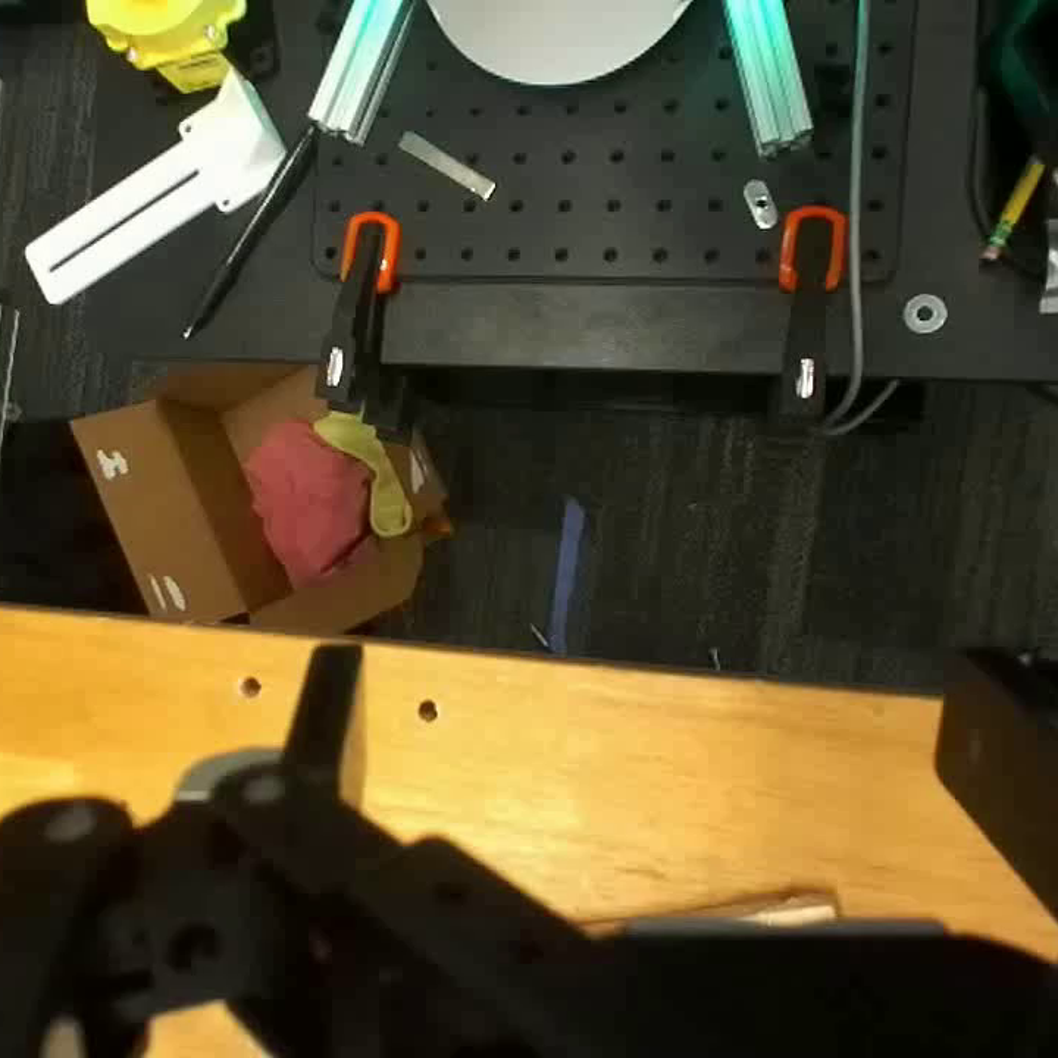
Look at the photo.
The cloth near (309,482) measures 0.14 m across.
